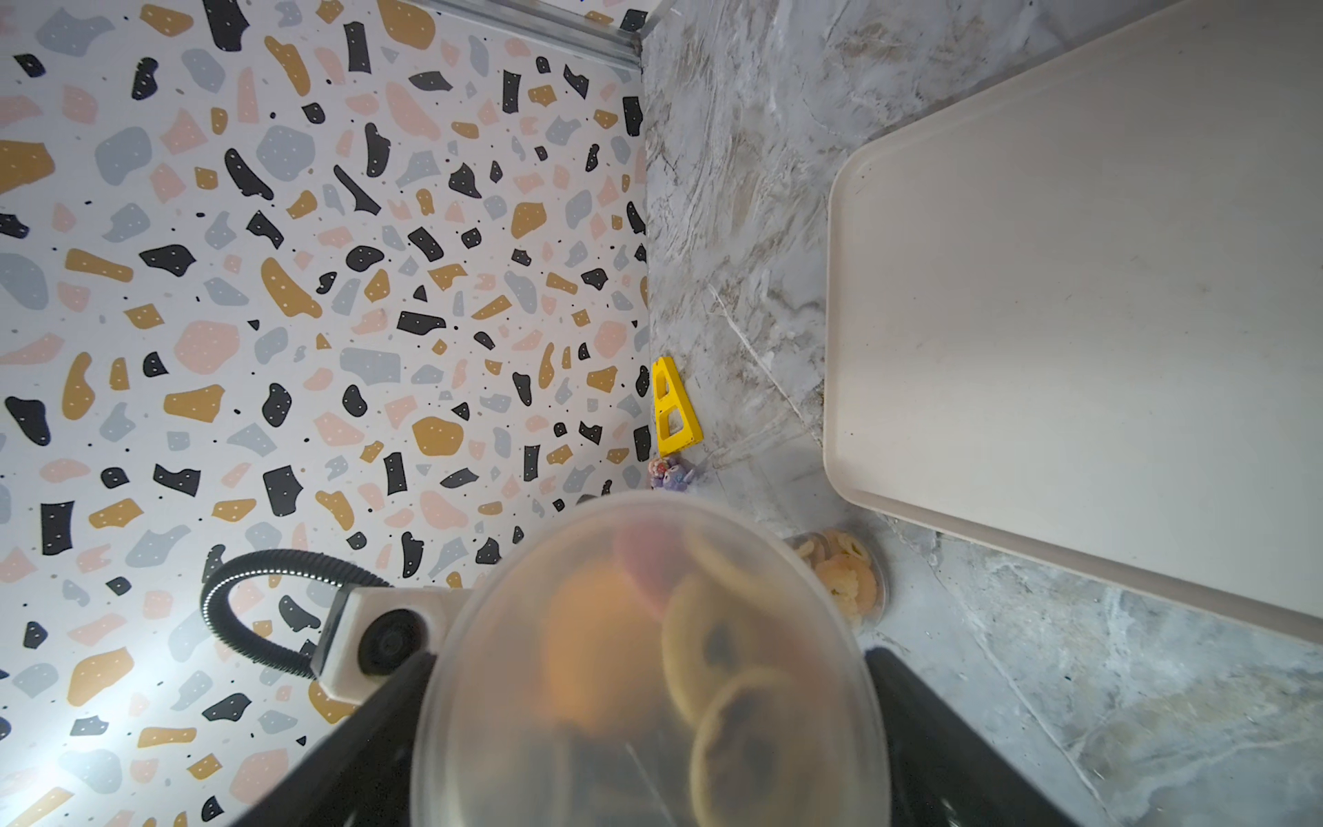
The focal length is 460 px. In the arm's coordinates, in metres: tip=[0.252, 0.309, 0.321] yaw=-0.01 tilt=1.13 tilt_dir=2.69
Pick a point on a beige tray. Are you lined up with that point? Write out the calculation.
Beige tray: pixel (1074, 285)
Going straight down, the gripper lands at: (1183, 502)
Gap right in the picture ≈ -0.046 m
Gap up in the picture ≈ 0.108 m
Picture right, in the arm's axes = (cos(yaw), sin(yaw)) = (cos(-0.01), sin(-0.01)) = (1.000, -0.010)
Picture up, in the arm's axes = (-sin(yaw), cos(yaw)) = (0.010, 1.000)
Move = gap right * picture right + gap up * picture up = -0.046 * (1.000, -0.010) + 0.108 * (0.010, 1.000) = (-0.045, 0.108) m
New position = tip + move = (0.252, 0.309) + (-0.045, 0.108) = (0.207, 0.417) m
Length of the move = sqrt((-0.045)^2 + 0.108^2) = 0.117 m
Lined up (within 0.02 m)? 0.117 >= 0.02, so no
